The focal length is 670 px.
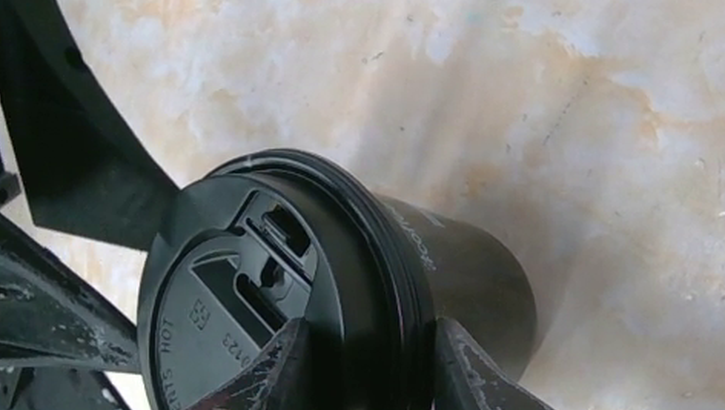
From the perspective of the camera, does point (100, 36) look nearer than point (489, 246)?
No

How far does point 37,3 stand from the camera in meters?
0.213

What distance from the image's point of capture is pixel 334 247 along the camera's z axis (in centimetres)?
13.9

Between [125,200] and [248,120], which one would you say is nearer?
[125,200]

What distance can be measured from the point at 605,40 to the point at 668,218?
0.200ft

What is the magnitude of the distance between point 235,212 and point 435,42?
5.17 inches

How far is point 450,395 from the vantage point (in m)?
0.108

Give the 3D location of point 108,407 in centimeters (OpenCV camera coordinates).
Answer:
(-14.5, 11.6, 38.1)

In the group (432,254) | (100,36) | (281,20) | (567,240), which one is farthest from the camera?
(100,36)

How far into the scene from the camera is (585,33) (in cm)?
21.6

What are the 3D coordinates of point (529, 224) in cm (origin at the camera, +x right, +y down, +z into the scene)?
(5.7, 0.7, 22.3)

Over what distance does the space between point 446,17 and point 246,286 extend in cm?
14.4

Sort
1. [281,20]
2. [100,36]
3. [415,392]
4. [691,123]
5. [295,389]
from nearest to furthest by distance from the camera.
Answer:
[295,389] < [415,392] < [691,123] < [281,20] < [100,36]

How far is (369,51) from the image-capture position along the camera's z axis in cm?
27.7

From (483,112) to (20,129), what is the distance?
0.514ft

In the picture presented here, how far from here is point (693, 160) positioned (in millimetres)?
190

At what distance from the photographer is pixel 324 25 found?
0.296m

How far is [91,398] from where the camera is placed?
1.289ft

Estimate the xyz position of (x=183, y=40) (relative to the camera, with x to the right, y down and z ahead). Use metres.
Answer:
(-0.095, -0.087, 0.364)

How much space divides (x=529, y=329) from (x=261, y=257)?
10.2 centimetres

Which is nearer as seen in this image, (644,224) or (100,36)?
(644,224)

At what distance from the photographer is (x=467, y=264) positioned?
186mm

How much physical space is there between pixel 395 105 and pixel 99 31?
246mm
